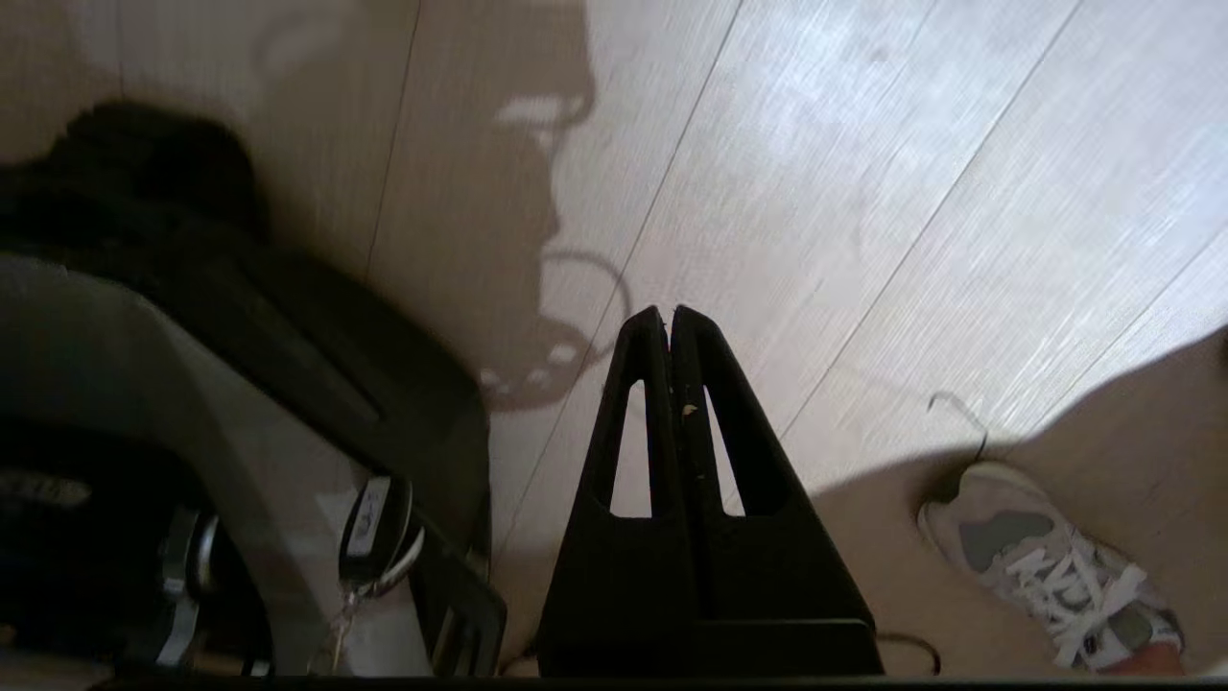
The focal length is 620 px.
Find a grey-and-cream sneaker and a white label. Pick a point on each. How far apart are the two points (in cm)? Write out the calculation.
Grey-and-cream sneaker: pixel (1000, 531), depth ≈ 55.6 cm
White label: pixel (377, 486), depth ≈ 32.3 cm
Gap across the image ≈ 47.7 cm
Depth gap = 55.6 − 32.3 = 23.3 cm
Distance = √(gap across the image² + depth gap²) = √(47.7² + 23.3²) = 53.1 cm
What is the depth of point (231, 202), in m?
0.457
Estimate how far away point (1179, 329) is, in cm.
52.0
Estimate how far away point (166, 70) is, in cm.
46.5
